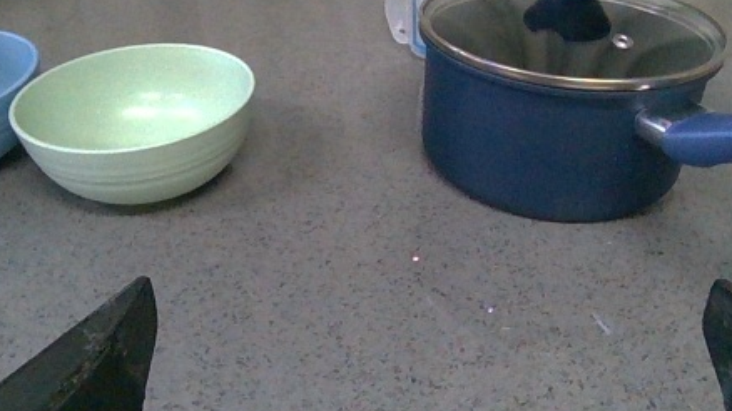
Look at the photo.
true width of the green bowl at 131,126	13 cm
